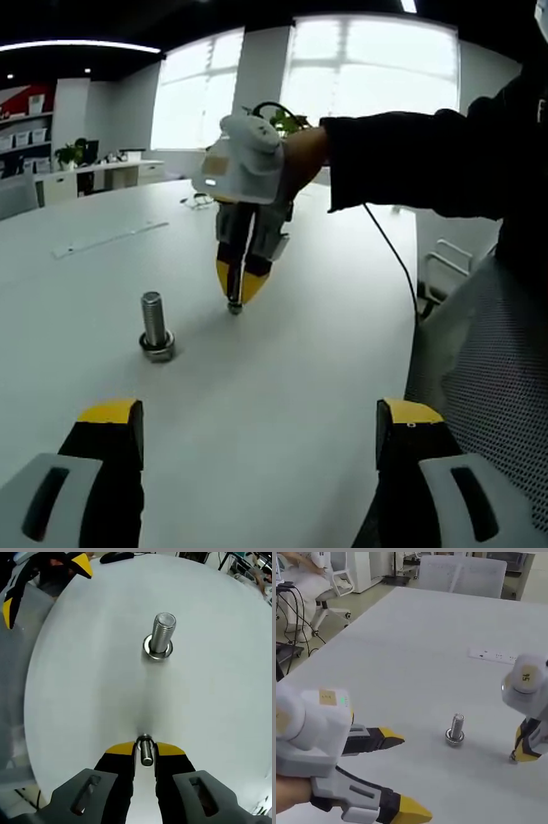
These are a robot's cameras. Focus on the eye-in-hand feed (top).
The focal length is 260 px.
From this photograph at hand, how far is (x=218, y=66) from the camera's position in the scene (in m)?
2.743

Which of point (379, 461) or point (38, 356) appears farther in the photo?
point (38, 356)

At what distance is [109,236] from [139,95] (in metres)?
4.992

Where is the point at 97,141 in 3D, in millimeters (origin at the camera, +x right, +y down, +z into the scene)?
(-2577, -2058, 2965)

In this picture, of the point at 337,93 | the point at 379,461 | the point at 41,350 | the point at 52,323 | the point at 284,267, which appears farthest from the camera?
the point at 337,93

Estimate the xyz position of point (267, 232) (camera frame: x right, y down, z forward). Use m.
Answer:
(-0.006, -0.042, 0.265)

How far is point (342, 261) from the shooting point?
554mm

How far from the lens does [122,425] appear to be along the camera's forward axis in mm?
75

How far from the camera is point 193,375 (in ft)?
0.738

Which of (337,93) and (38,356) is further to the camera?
(337,93)

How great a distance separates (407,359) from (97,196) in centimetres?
112.2

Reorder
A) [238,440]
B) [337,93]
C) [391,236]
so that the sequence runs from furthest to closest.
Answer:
[337,93], [391,236], [238,440]

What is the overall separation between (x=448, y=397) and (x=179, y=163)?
159.72 inches

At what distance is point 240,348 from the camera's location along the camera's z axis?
0.268m

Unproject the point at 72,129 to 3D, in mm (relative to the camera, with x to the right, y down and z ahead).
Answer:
(-3937, -3024, 3544)

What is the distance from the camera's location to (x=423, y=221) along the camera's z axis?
203.3cm

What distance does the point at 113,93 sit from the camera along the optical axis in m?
4.019

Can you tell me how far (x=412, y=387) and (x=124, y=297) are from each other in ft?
1.271

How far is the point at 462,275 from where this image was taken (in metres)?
1.212

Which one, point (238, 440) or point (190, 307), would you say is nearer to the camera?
point (238, 440)

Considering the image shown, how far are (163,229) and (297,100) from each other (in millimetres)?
2581

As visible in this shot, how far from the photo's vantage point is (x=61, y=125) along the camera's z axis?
129.81 inches

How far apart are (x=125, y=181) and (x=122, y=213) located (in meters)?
2.858
